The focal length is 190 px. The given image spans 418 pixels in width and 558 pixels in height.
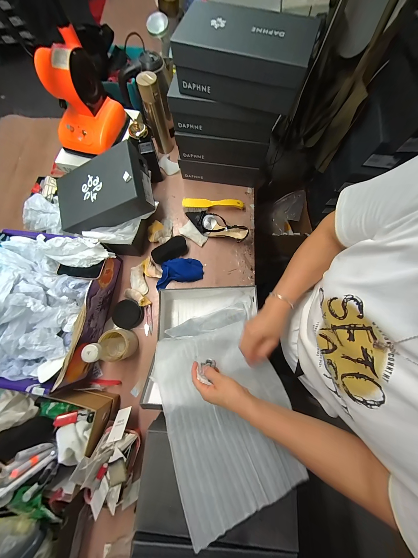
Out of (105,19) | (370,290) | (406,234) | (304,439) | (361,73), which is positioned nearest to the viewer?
(406,234)

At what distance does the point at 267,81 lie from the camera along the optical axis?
16.10 inches

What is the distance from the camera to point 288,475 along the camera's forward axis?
1.090 ft

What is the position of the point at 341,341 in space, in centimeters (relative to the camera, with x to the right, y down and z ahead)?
(17.8, 8.3, 25.0)

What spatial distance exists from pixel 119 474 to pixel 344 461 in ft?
1.546

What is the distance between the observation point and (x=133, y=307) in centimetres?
63.2

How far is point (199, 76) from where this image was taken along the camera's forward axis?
1.447 feet

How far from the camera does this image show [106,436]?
47.0cm

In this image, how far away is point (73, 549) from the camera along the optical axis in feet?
1.549

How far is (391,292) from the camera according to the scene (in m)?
0.194

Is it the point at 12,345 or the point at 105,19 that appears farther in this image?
the point at 105,19

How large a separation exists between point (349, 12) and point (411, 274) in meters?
0.945

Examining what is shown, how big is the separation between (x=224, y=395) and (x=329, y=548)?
168.7cm

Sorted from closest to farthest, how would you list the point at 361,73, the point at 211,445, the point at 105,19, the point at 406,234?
the point at 406,234 → the point at 211,445 → the point at 361,73 → the point at 105,19

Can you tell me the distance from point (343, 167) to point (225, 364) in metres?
0.822

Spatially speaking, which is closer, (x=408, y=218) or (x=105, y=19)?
(x=408, y=218)

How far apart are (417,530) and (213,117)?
0.817 m

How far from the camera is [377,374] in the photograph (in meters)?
0.204

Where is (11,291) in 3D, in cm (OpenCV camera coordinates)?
(-50.9, 3.2, 48.0)

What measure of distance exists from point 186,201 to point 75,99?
42.0cm

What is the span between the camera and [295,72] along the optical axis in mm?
385

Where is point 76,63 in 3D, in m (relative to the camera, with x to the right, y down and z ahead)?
(-0.364, -0.593, 0.514)
